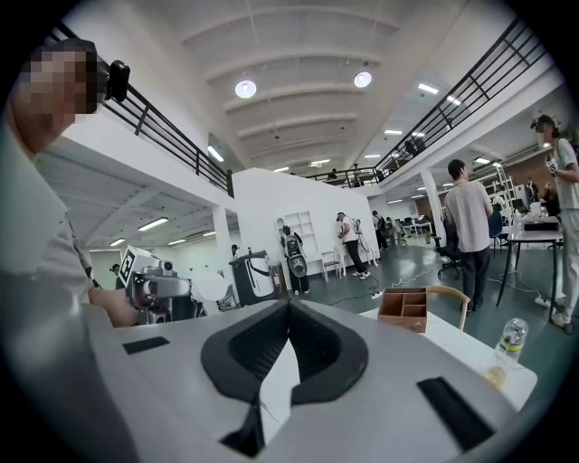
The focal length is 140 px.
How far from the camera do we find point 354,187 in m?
5.17

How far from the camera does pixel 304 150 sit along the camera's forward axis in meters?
6.64

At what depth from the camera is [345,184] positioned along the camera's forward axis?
18.377 feet

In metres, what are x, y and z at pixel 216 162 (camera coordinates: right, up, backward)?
(-3.432, 3.277, -5.452)

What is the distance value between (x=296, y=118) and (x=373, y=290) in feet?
21.16

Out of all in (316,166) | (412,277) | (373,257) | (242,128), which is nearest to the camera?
(412,277)

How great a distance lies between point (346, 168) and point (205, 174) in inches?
311.17

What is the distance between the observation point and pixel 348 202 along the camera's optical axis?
364.4cm

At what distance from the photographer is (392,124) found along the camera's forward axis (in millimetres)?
4387

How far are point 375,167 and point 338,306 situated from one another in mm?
5912

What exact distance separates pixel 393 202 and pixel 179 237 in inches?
437.46

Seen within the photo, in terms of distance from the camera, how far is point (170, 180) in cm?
150.8

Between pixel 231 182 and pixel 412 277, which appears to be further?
pixel 231 182

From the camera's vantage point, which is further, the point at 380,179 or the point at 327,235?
the point at 380,179

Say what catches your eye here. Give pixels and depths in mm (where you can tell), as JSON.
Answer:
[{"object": "box", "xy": [404, 308], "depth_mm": 392}, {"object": "pale ball", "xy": [211, 288]}]

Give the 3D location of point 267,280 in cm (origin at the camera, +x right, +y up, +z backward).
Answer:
(-44.8, -91.0, -249.7)

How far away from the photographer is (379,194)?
517.3 centimetres

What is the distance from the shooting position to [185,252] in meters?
6.14
